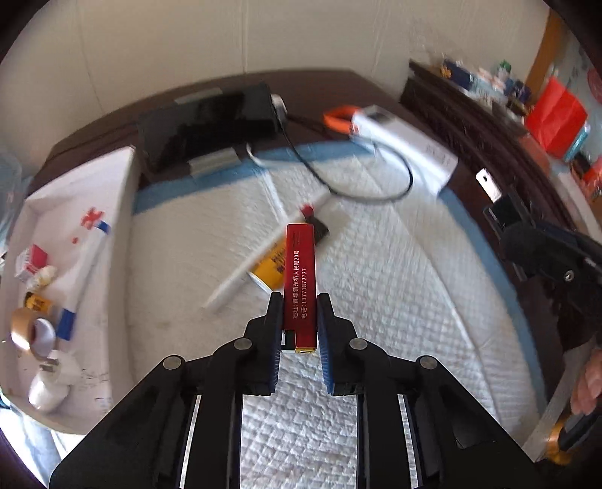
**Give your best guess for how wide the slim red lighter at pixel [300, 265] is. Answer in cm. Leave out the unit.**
1.7

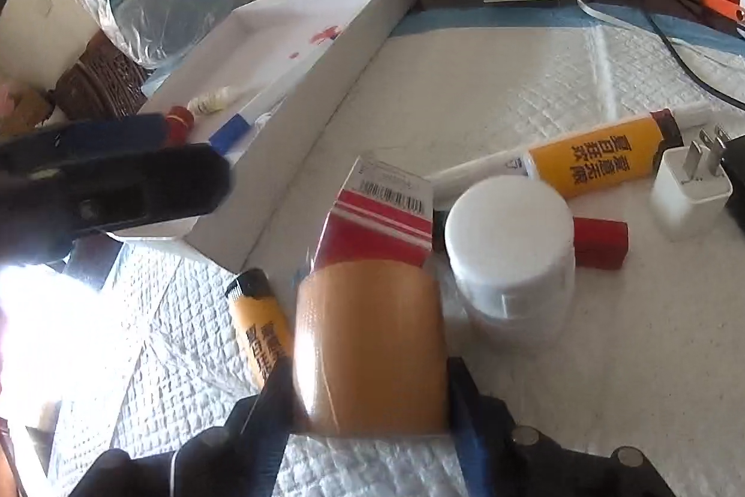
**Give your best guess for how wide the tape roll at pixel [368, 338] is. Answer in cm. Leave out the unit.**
4.3

